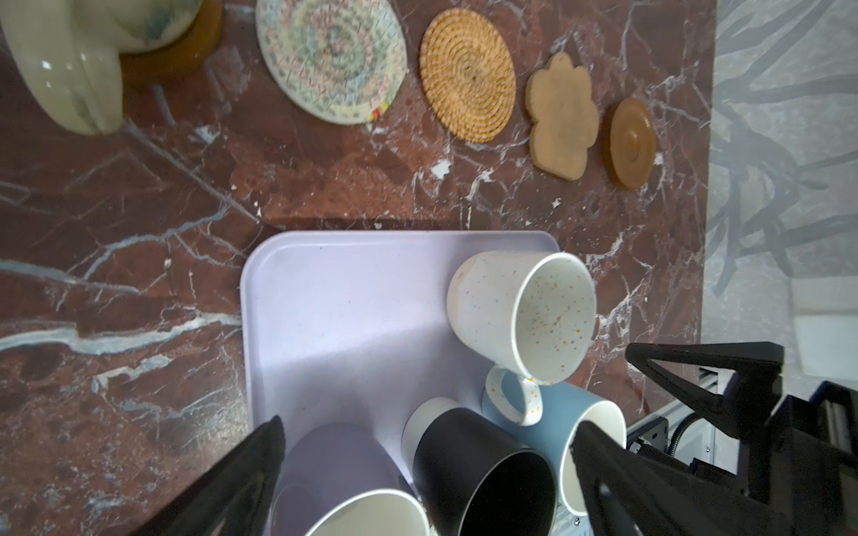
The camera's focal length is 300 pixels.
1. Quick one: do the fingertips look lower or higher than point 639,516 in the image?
higher
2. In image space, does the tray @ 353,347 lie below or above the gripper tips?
above
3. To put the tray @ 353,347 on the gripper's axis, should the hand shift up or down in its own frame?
down
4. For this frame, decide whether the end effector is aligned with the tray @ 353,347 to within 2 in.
nope
